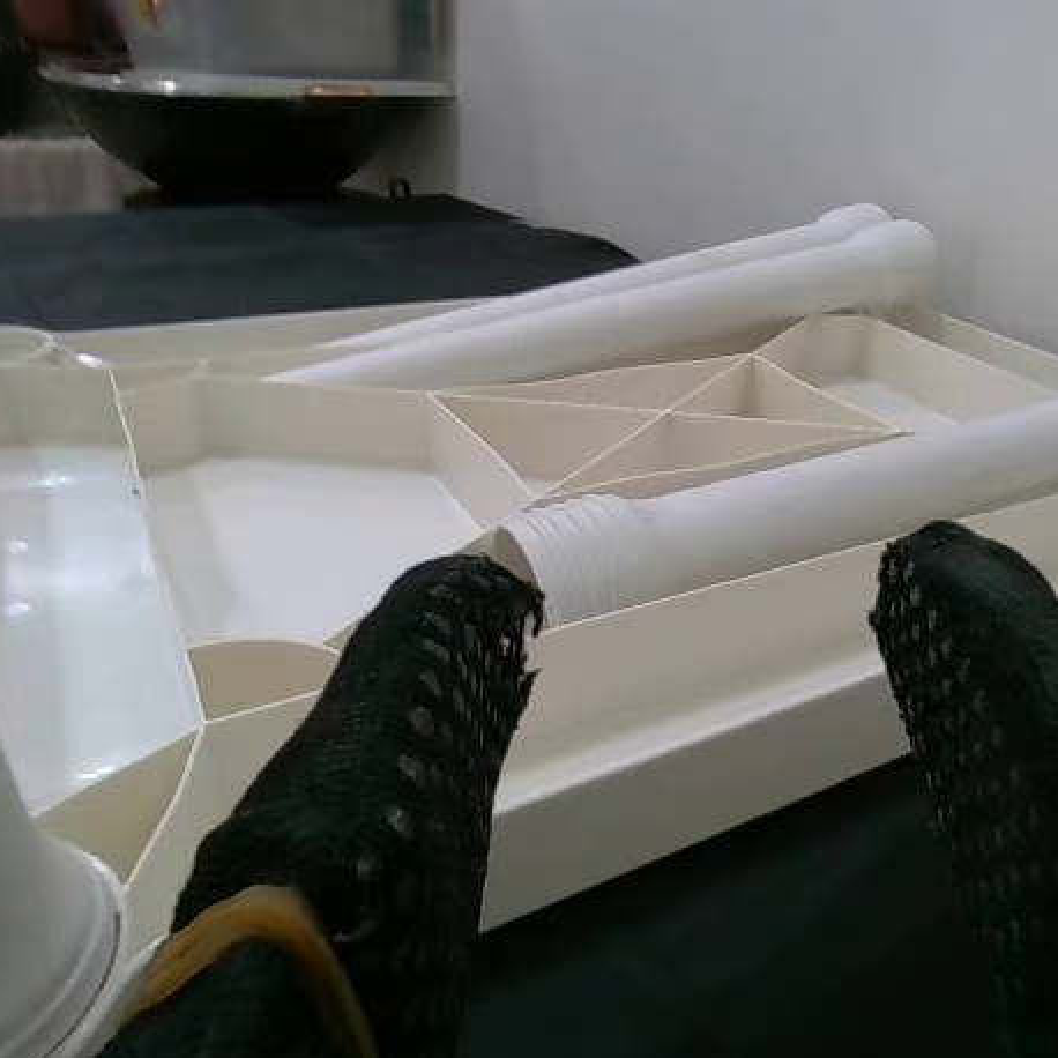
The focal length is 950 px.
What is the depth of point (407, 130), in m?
1.02
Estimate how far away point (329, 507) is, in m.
0.34
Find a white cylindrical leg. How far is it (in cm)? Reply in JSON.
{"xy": [878, 266], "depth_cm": 50.5}
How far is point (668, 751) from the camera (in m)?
0.20
